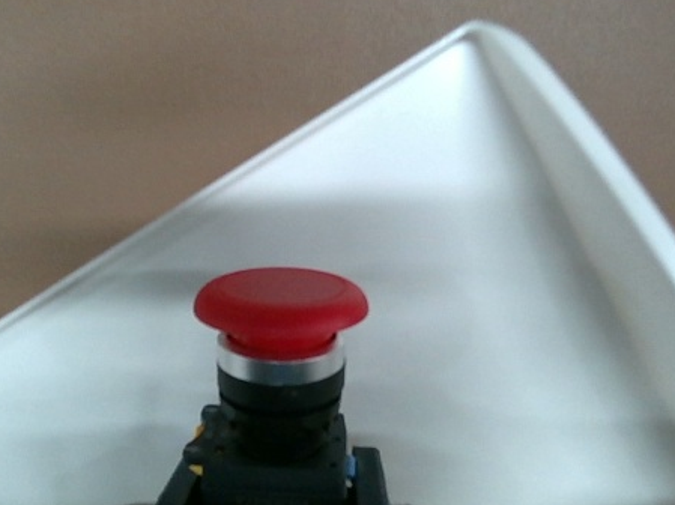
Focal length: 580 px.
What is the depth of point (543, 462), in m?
0.228
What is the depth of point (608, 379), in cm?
23.0
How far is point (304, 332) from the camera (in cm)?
12.7
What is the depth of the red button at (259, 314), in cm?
13.6
